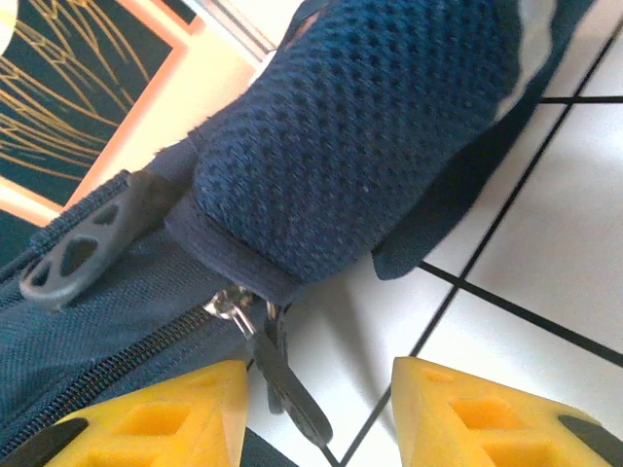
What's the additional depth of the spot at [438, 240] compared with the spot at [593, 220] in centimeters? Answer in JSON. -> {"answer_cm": 4.6}
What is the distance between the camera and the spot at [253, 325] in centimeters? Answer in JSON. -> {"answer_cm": 9.7}
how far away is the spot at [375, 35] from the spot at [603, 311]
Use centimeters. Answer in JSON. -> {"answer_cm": 12.2}
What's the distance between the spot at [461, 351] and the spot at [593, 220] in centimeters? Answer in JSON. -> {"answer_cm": 7.2}
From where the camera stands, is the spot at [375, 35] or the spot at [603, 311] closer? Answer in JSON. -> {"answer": "spot at [375, 35]"}
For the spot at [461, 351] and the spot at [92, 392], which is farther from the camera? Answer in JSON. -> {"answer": "spot at [461, 351]"}
